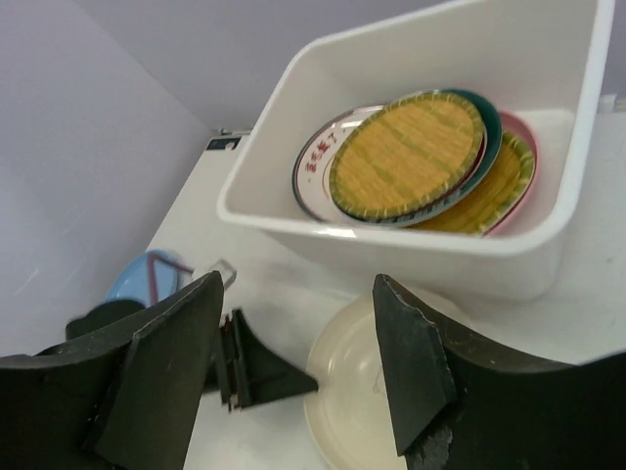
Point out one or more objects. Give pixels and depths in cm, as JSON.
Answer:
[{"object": "pink plate", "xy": [515, 124], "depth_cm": 37.8}, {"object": "teal-rimmed plate", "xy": [489, 117], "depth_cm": 37.9}, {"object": "woven yellow plate", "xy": [406, 152], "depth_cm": 42.8}]

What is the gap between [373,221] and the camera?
39.7cm

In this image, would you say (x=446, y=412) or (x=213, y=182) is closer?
(x=446, y=412)

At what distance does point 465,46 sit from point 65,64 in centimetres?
68.6

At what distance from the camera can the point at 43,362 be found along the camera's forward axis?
61 mm

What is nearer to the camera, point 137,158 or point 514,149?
point 514,149

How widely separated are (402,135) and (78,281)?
2.237 ft

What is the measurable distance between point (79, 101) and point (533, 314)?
81.3 cm

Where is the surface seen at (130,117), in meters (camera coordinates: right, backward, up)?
(-0.379, -0.788, 0.257)

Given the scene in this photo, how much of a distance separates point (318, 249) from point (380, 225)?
0.228 feet

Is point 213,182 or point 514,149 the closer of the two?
point 514,149

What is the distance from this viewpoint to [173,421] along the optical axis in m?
0.100

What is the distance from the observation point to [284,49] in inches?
23.18

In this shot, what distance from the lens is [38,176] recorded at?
0.684m

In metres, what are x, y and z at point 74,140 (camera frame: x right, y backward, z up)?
(-0.452, -0.718, 0.190)

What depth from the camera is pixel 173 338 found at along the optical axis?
99 mm

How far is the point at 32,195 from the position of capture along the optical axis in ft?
2.234

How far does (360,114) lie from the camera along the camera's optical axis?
51.5 cm
